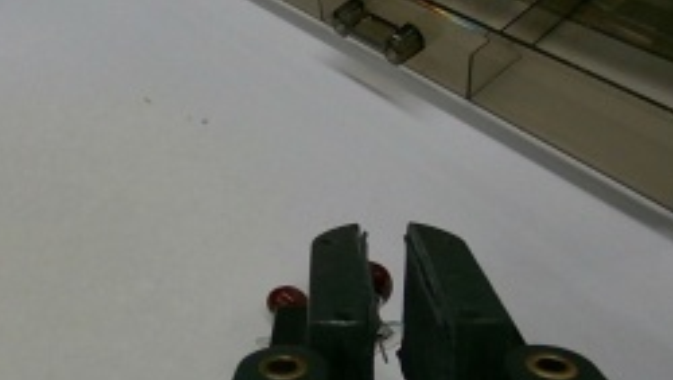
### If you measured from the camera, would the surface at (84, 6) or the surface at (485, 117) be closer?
the surface at (485, 117)

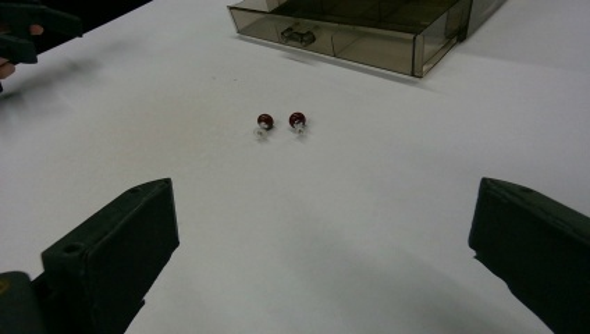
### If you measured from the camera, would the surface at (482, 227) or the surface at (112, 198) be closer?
the surface at (482, 227)

